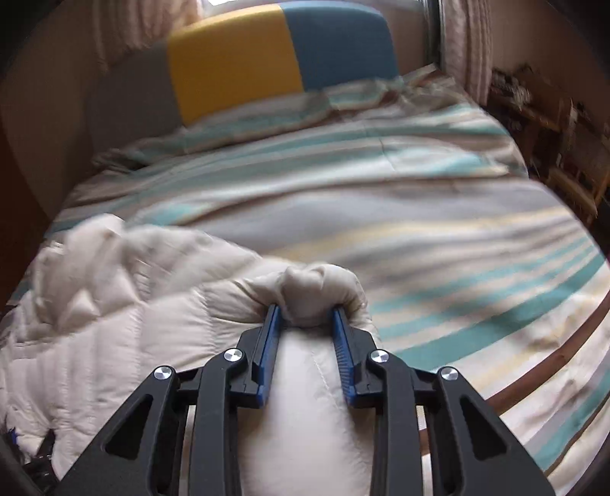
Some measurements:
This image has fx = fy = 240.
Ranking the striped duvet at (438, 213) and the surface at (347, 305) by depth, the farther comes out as the striped duvet at (438, 213).
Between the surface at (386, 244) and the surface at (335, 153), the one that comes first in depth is the surface at (386, 244).
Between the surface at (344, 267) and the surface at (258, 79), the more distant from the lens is the surface at (258, 79).
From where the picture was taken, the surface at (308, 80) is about 0.571 m away.
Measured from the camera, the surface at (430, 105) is 0.478 m away.
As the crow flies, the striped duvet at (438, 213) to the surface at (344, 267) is 0.102 m.
